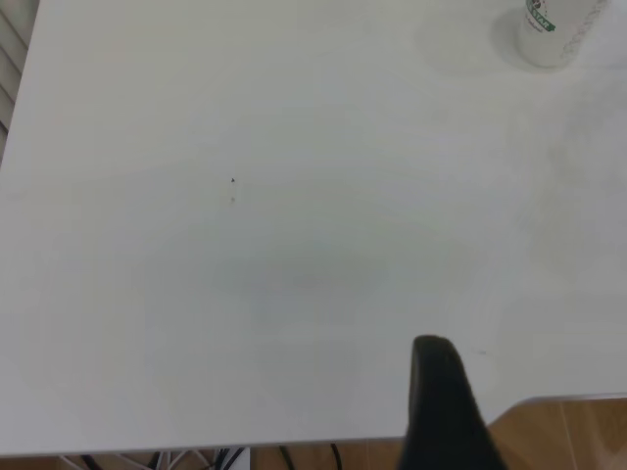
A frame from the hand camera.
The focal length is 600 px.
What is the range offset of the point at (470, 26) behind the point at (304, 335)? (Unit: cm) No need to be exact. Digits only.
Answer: 14
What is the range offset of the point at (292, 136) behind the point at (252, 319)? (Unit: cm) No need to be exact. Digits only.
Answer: 8
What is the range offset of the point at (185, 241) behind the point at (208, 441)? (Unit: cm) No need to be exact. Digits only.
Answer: 7
